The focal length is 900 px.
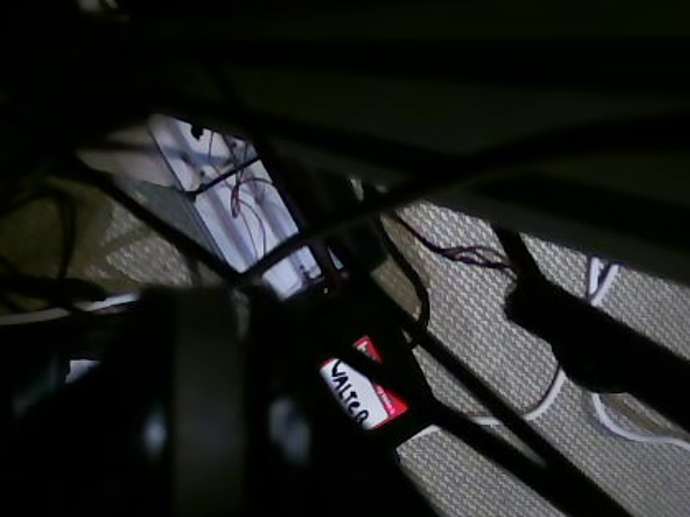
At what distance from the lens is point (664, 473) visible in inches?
37.76

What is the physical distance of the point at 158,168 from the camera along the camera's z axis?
0.65 meters

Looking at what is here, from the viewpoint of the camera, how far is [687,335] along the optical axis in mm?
922

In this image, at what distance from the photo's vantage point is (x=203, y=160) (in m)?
0.66

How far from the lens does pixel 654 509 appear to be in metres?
0.97

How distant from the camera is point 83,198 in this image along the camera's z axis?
637 mm

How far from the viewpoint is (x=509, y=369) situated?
0.86 m
